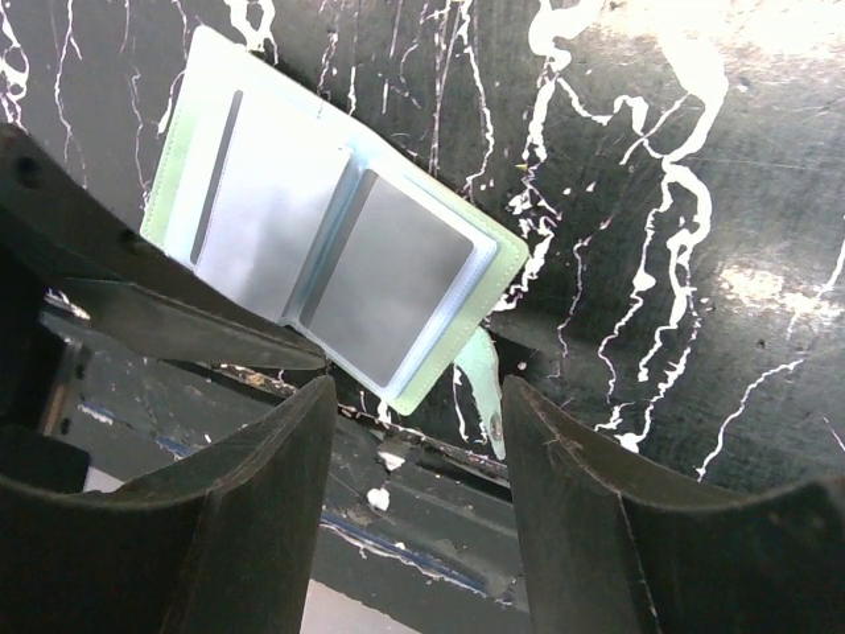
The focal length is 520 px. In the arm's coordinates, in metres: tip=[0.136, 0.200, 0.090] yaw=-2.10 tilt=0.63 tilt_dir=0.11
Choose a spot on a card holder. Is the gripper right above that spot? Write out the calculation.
Card holder: pixel (324, 271)
Spot straight below the gripper: (491, 310)
Offset right in the picture ≈ -0.076 m
Offset up in the picture ≈ 0.010 m
Picture right, in the arm's axes = (cos(yaw), sin(yaw)) = (cos(-2.10), sin(-2.10)) = (-0.505, -0.863)
Picture up, in the arm's axes = (-sin(yaw), cos(yaw)) = (0.863, -0.505)
Move = offset right × picture right + offset up × picture up = -0.076 × (-0.505, -0.863) + 0.010 × (0.863, -0.505) = (0.047, 0.061) m
New position = tip + move = (0.136, 0.200) + (0.047, 0.061) = (0.183, 0.261) m
Distance to move = √(0.047² + 0.061²) = 0.077 m
Lined up (within 0.02 m)? 0.077 ≥ 0.02, so no
